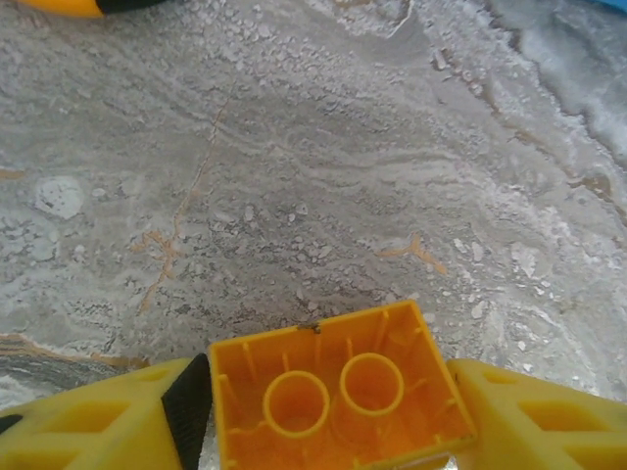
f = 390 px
Tell me the distance between the point at x=146, y=243 and the orange brick at x=338, y=393. (in millimetres) Format: JSON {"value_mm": 58}
Say the depth of the orange brick at x=338, y=393. (in millimetres) Format: JSON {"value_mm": 81}
What is the direct line distance between the point at x=210, y=151 and the point at x=297, y=452 in millimetres? Format: JSON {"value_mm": 72}
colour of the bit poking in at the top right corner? Blue
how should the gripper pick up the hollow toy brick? Close the fingers gently on its opposite outer side walls and lift straight up.
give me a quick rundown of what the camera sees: An orange toy brick lies open side up at the bottom of the view, showing two round tubes inside, with yellow gripper fingers on either side. It's on a grey stone-patterned surface with white and rusty veins. A yellow-orange and black item and a blue one just peek in at the top corners.
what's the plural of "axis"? Axes
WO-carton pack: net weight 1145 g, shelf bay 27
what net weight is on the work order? 1145 g
